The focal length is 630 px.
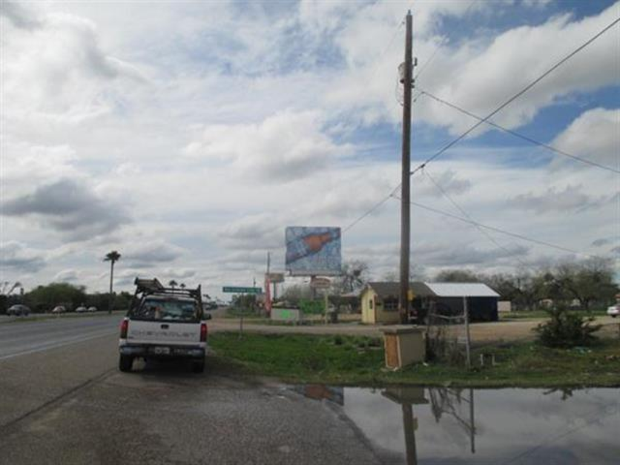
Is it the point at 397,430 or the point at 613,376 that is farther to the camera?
the point at 613,376

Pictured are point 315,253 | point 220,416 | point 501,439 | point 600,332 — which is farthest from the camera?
point 315,253

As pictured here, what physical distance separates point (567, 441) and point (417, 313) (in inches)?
1374

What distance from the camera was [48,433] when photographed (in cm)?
765

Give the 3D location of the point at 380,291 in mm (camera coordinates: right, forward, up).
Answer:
(6020, 53969, -5038)

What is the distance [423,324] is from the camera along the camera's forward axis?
4122cm

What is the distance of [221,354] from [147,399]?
9.45m

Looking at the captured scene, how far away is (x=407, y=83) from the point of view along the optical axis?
20094 millimetres

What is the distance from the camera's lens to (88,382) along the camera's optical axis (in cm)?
1253

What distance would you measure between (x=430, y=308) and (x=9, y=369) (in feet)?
35.6

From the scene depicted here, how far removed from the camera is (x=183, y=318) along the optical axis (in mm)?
15570

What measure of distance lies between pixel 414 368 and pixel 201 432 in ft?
26.6

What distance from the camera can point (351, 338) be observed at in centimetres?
2625

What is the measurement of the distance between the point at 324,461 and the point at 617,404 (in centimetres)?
622

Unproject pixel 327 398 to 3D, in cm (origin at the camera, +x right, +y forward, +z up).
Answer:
(32, 1148, -302)

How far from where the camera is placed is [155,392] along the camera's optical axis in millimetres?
11602

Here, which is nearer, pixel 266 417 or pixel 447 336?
pixel 266 417

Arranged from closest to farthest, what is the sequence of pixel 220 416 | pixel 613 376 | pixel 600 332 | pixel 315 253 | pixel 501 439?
pixel 501 439, pixel 220 416, pixel 613 376, pixel 600 332, pixel 315 253

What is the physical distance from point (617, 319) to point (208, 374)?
33750 mm

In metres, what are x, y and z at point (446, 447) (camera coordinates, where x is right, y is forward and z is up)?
(1.61, 7.45, -2.53)

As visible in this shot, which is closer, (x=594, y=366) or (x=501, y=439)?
(x=501, y=439)

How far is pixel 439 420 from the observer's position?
9.16m

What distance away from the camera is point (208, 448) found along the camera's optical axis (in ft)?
23.7
